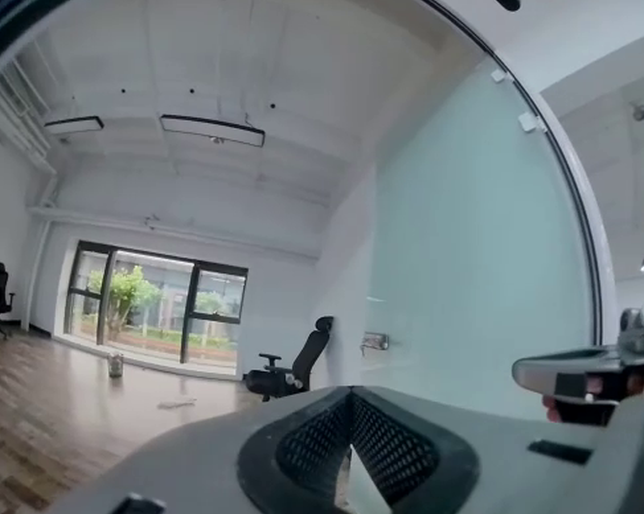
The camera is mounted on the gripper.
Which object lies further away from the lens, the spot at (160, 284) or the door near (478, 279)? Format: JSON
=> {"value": "spot at (160, 284)"}
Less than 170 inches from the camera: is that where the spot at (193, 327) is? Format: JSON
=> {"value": true}
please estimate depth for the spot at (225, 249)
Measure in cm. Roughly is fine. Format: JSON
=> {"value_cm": 320}
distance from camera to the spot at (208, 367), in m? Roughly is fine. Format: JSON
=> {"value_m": 2.71}
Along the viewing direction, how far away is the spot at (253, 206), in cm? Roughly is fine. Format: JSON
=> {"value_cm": 327}
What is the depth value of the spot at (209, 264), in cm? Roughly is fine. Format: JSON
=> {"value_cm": 316}
